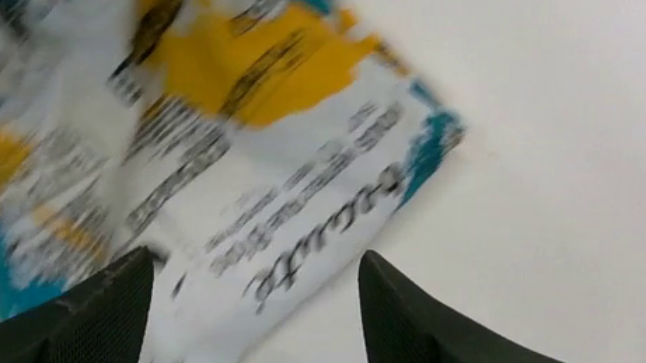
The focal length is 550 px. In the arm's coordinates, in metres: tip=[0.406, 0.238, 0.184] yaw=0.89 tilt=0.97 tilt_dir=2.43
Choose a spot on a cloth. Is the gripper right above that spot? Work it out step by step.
Cloth: pixel (118, 67)
Where the gripper would land: (250, 251)
Offset right in the image ≈ -0.074 m
Offset up in the image ≈ 0.099 m
Image right, in the arm's axes = (cos(yaw), sin(yaw)) = (cos(0.89), sin(0.89)) = (0.629, 0.777)
Image up, in the arm's axes = (-sin(yaw), cos(yaw)) = (-0.777, 0.629)
Move = offset right × image right + offset up × image up = -0.074 × (0.629, 0.777) + 0.099 × (-0.777, 0.629) = (-0.123, 0.005) m
New position = tip + move = (0.406, 0.238) + (-0.123, 0.005) = (0.283, 0.243) m
Length of the move = √((-0.123)² + 0.005²) = 0.123 m
Lined up (within 0.02 m)? 0.123 ≥ 0.02, so no
